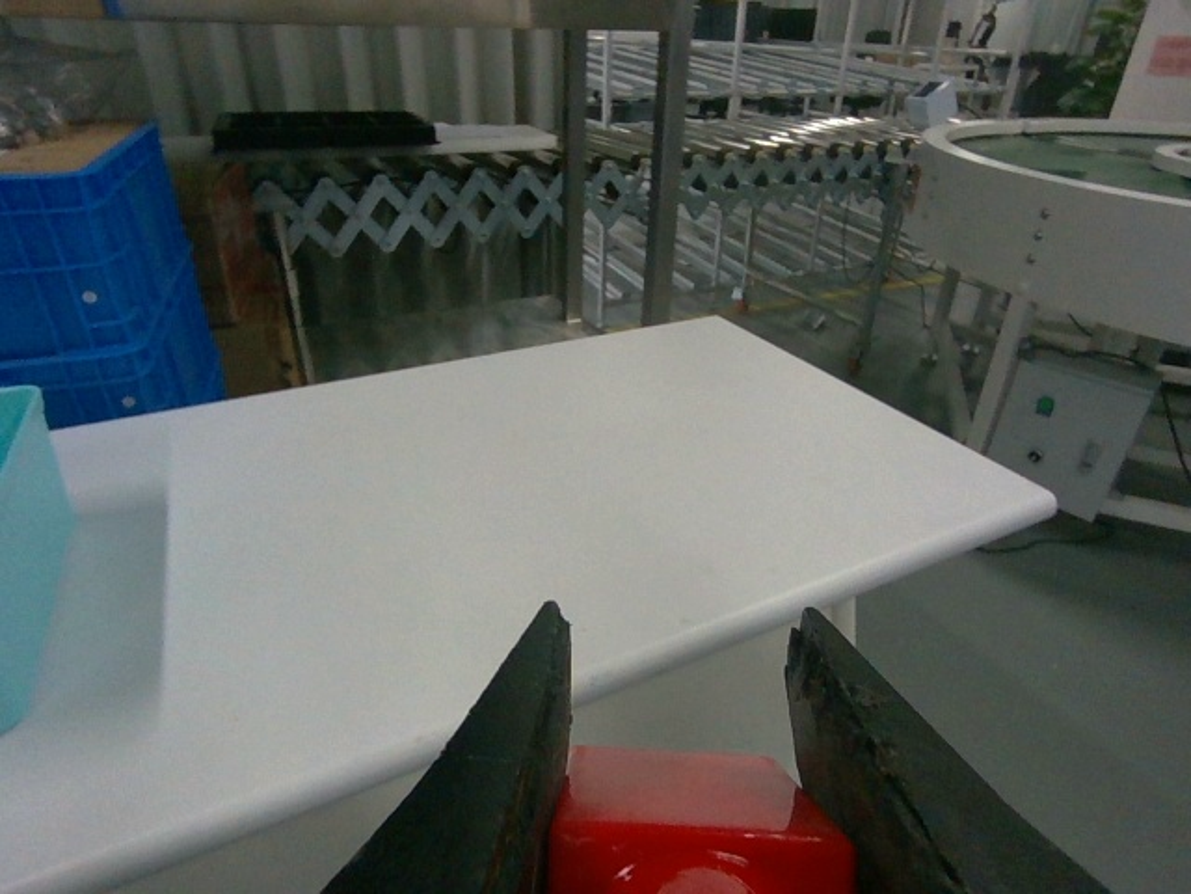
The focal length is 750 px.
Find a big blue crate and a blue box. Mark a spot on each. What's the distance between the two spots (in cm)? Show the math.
Big blue crate: pixel (93, 237), depth ≈ 66.0 cm
Blue box: pixel (30, 464), depth ≈ 47.2 cm
Offset in the image plane ≈ 22.0 cm
Depth offset = 66.0 − 47.2 = 18.8 cm
Distance = √(offset in the image plane² + depth offset²) = √(22.0² + 18.8²) = 28.9 cm
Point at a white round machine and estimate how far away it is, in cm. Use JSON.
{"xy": [1056, 213], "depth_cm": 144.6}
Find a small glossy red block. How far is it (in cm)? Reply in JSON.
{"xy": [646, 820], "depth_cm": 7.6}
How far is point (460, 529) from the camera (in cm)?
56.2
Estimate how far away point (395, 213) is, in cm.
169.3
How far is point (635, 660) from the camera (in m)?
0.457
